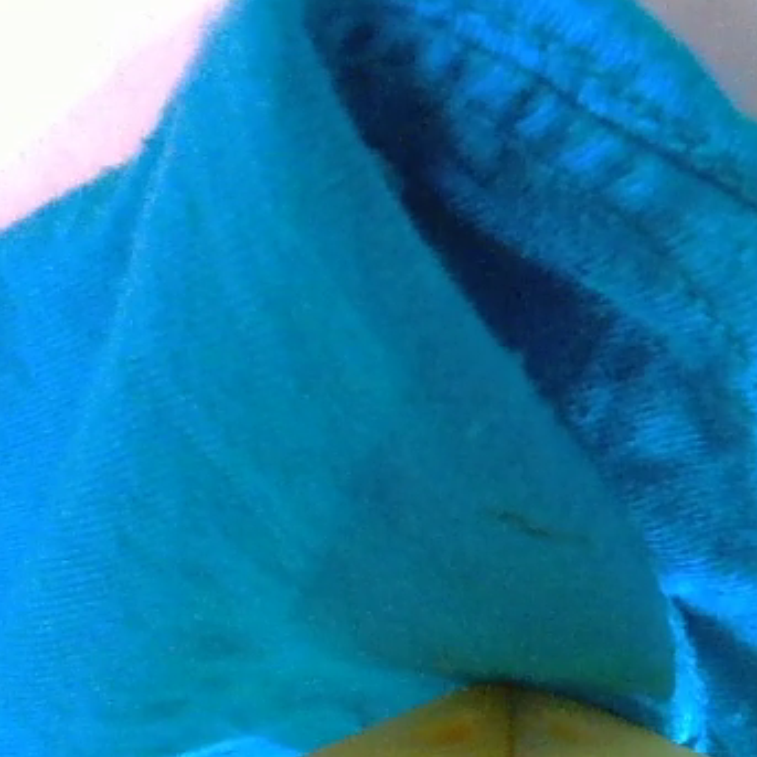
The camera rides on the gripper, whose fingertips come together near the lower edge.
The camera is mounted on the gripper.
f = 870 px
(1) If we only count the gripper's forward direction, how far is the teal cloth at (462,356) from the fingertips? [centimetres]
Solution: 1.2 centimetres more.
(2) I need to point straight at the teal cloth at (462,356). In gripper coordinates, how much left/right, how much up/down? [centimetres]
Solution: Shift 0.5 centimetres left and 3.8 centimetres up.
